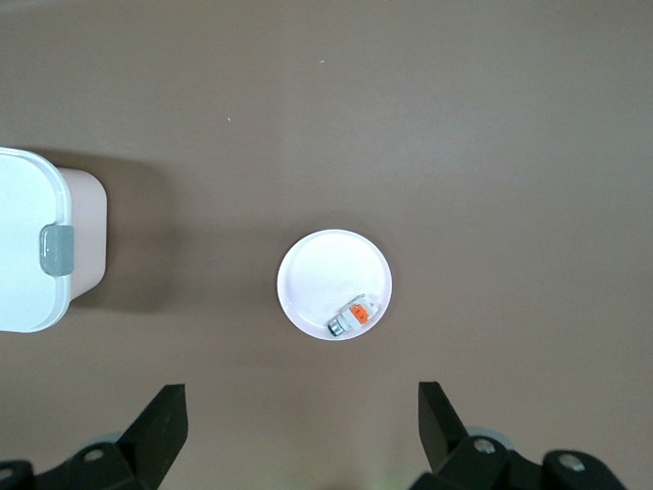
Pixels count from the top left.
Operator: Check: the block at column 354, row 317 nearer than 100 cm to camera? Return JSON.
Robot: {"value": true}
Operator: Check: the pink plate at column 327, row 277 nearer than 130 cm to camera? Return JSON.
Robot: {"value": true}
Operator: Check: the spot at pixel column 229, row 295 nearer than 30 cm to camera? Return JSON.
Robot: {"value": false}
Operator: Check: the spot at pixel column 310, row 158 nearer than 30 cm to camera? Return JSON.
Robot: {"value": false}
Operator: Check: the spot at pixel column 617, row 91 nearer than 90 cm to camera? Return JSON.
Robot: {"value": true}
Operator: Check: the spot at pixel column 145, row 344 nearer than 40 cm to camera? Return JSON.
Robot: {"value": false}
